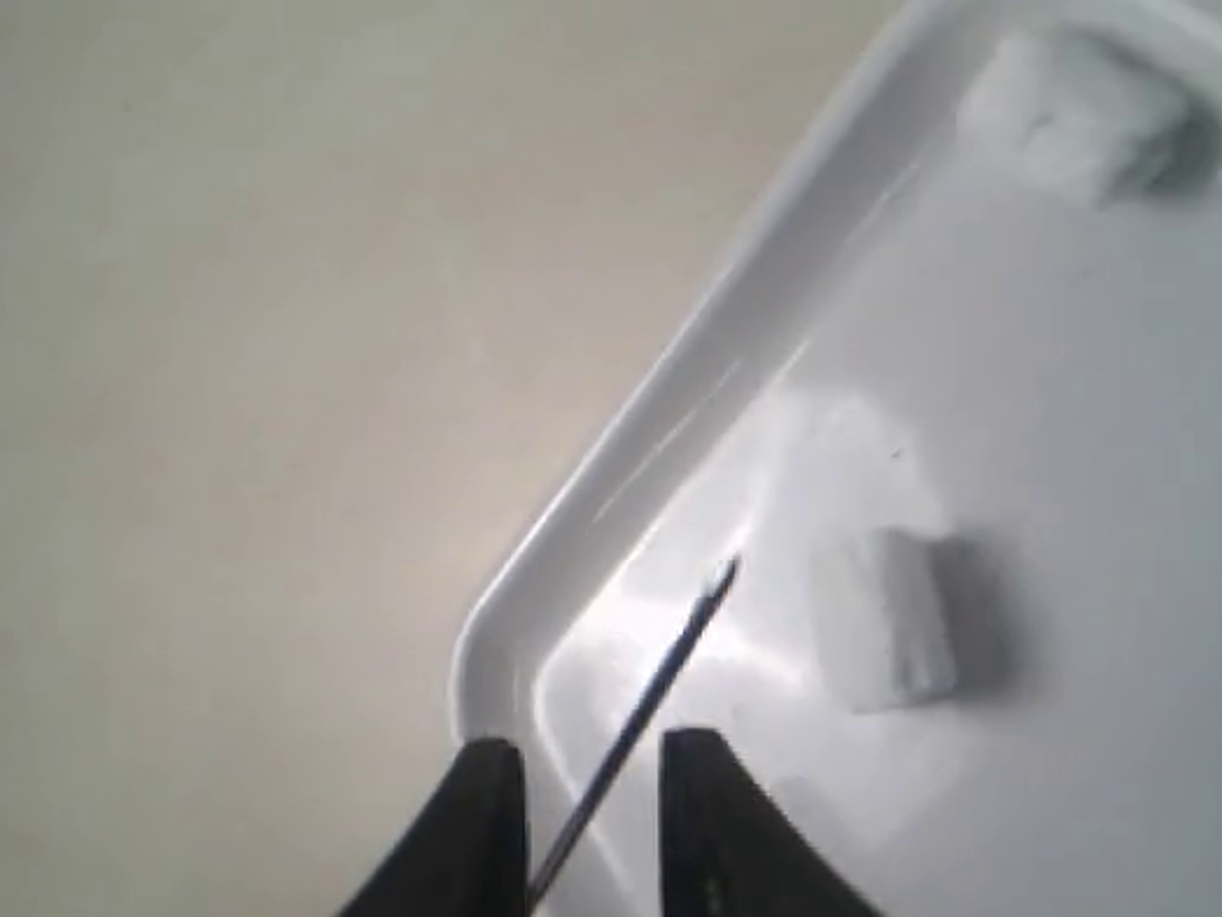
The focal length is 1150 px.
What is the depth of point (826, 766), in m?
0.197
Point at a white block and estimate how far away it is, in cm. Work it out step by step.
Location: (875, 596)
Edges: (858, 536), (898, 706)
Span in the image = √((898 − 858)² + (706 − 536)²) = 175 px
True span ≈ 2.7 cm
Distance = focal length × true span / span in the image = 1150 × 2.7 / 175 = 17.7 cm
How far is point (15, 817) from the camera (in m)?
0.461
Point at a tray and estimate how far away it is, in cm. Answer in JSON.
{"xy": [1078, 395], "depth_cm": 17.0}
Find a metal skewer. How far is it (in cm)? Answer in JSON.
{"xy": [710, 600], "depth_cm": 21.7}
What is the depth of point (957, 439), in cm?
18.3
